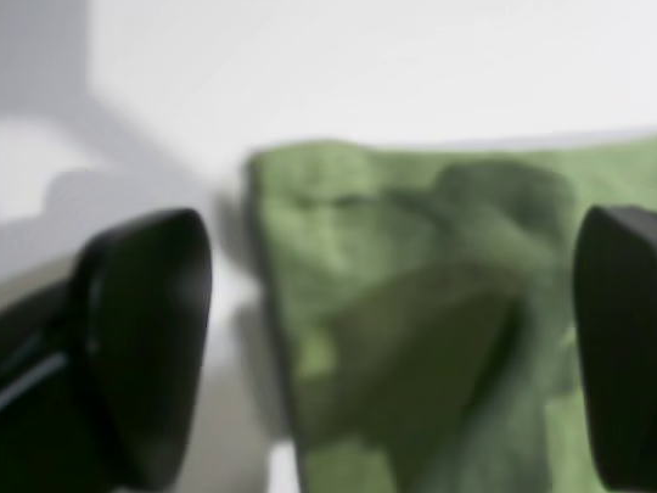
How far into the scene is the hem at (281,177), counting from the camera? 127 millimeters
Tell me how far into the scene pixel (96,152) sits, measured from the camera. 127 millimeters
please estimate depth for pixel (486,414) 128 millimeters
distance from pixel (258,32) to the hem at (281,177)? 27 millimeters
